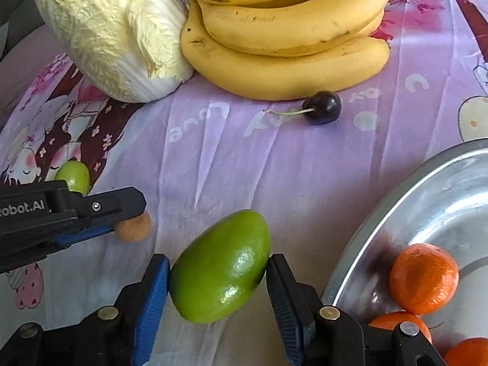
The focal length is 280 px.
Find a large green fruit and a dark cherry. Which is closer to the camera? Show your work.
Large green fruit: at (218, 271), depth: about 10.4 cm
Dark cherry: at (326, 105), depth: about 16.1 cm
Depths: 10.4 < 16.1
Closer to the camera: large green fruit
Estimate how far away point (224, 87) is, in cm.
20.8
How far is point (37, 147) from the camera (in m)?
0.334
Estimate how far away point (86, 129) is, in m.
0.302
